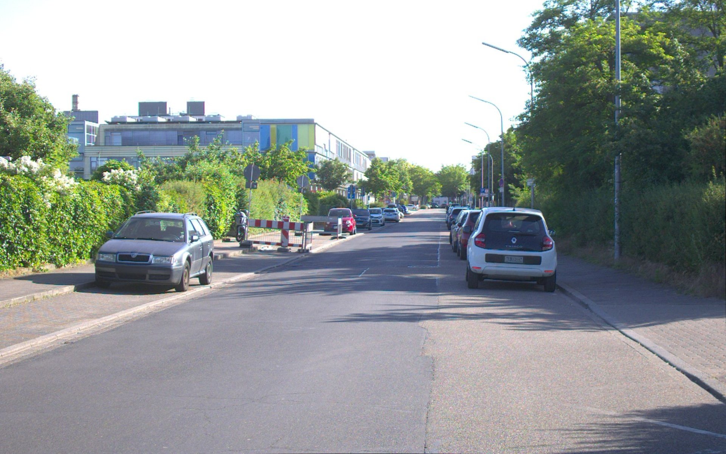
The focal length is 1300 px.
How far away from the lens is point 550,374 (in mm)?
11986

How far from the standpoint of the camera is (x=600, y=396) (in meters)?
10.6

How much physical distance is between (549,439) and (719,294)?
12.9 metres

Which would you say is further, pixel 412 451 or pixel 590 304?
pixel 590 304

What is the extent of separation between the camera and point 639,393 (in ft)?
35.9

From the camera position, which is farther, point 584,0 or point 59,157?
point 584,0

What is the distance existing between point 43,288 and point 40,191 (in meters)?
4.71

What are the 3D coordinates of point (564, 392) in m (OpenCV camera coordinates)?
(1.70, 1.41, 10.82)

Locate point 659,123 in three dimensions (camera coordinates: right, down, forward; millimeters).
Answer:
(6902, -2263, 29914)

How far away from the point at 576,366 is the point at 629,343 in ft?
10.1

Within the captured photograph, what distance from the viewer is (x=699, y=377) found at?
482 inches

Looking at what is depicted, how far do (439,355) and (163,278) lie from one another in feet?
38.1

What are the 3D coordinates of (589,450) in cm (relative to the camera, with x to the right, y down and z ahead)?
(144, 142, 813)

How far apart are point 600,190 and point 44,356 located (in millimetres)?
30781

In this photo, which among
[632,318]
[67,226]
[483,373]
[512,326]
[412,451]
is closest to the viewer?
[412,451]

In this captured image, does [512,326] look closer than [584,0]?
Yes

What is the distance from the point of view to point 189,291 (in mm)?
24489

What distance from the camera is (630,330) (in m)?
17.4

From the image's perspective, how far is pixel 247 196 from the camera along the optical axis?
56.9 meters

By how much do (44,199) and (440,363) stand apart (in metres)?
15.2

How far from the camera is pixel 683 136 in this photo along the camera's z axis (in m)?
29.3

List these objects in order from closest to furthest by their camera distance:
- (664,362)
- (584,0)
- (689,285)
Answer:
(664,362) → (689,285) → (584,0)

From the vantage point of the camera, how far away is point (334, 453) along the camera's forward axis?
7.87 metres
